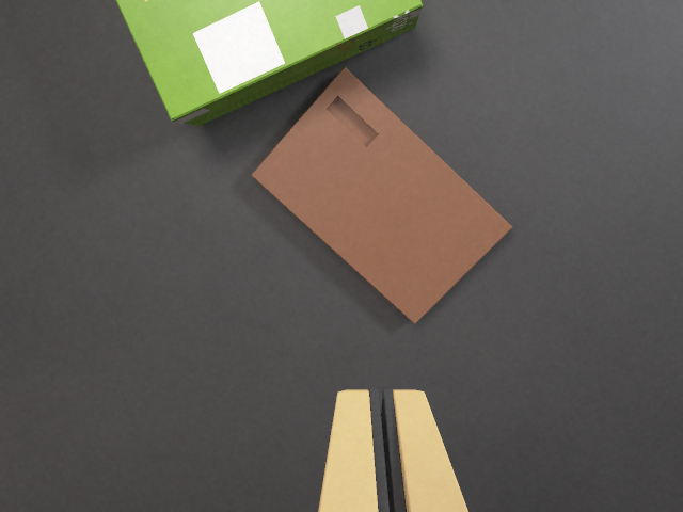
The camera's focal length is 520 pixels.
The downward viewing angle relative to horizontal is 79°.
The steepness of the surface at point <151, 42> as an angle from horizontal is 0°.
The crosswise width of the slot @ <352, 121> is 0.01 m.
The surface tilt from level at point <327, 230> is 0°.
